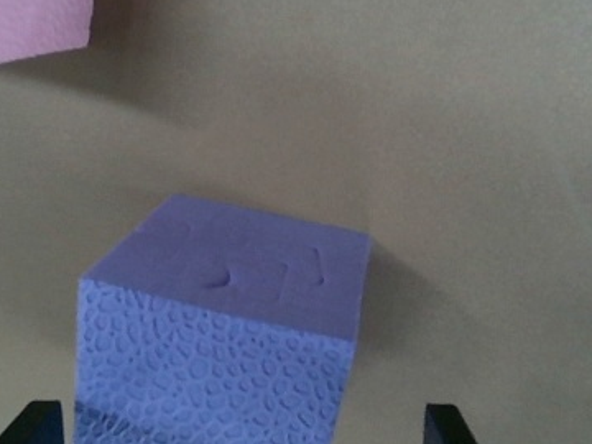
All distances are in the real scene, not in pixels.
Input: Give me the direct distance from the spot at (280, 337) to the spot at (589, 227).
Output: 9.6 centimeters.
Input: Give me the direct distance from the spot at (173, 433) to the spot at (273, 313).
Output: 3.7 centimeters.
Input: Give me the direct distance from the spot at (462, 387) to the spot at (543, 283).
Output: 4.1 centimeters.
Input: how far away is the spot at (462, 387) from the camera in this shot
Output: 19.7 centimeters.
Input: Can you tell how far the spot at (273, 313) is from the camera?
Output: 13.6 centimeters.
